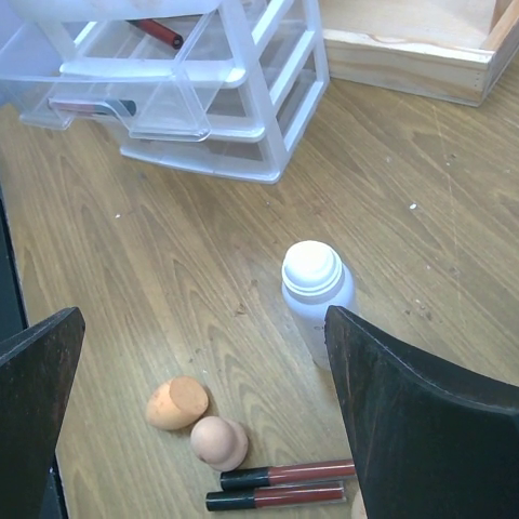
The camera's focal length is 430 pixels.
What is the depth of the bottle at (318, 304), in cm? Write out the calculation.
Real size ~ 3.9 cm
Opposite edges: (293, 316), (354, 288)
Size in pixels = sqrt((354 - 293)**2 + (316 - 288)**2) = 67 px
Distance from the camera = focal length * real size / size in pixels = 430 * 3.9 / 67 = 25.0 cm
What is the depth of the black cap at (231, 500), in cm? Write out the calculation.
Real size ~ 3.8 cm
Opposite edges: (205, 502), (254, 499)
Size in pixels = sqrt((254 - 205)**2 + (502 - 499)**2) = 49 px
Distance from the camera = focal length * real size / size in pixels = 430 * 3.8 / 49 = 33.3 cm
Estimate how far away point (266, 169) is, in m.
0.46
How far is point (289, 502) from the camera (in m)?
0.30
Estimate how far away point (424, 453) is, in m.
0.08
